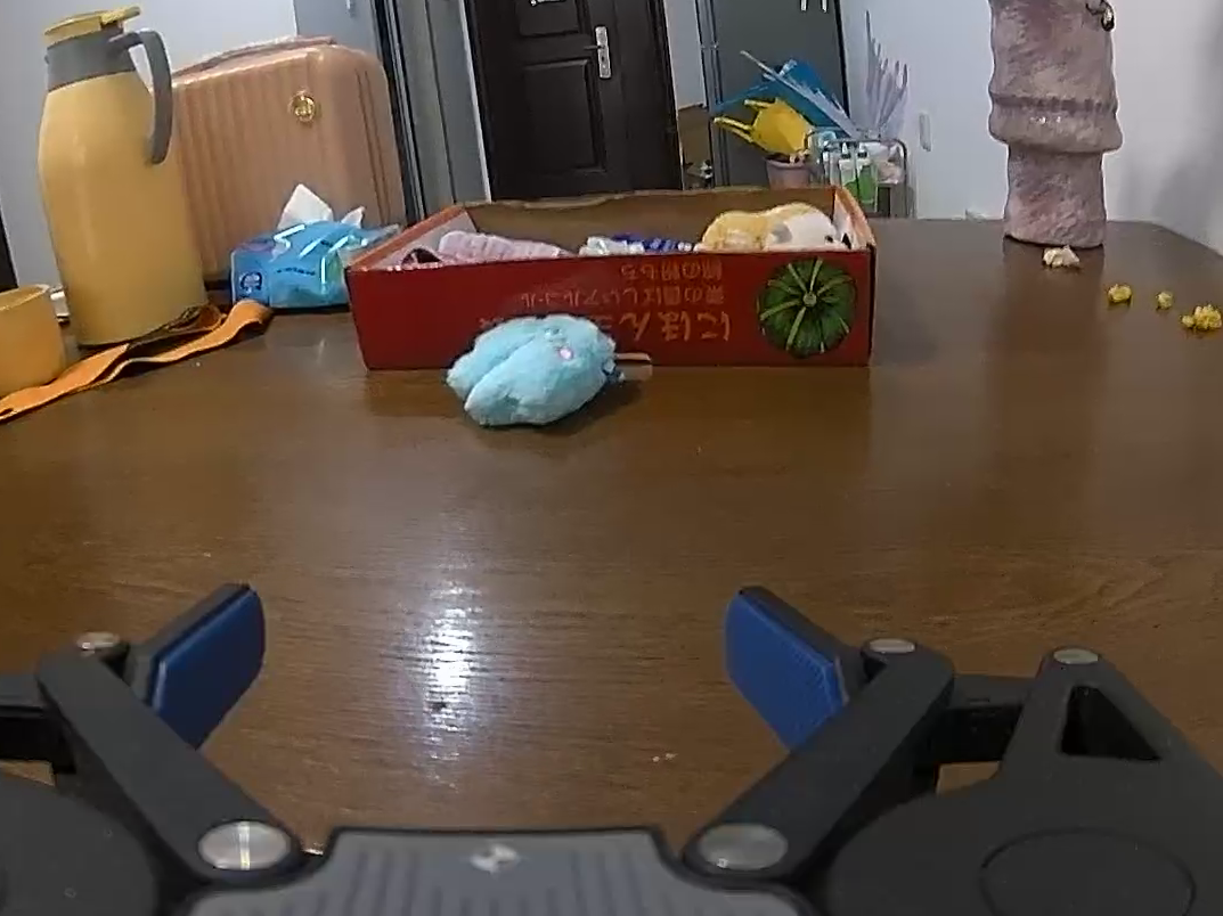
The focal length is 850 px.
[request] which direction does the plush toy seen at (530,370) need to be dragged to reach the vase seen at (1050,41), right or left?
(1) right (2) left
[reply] 1
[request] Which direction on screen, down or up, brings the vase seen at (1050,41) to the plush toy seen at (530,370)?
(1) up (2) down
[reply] 2
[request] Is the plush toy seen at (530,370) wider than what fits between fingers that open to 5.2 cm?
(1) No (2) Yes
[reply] 2
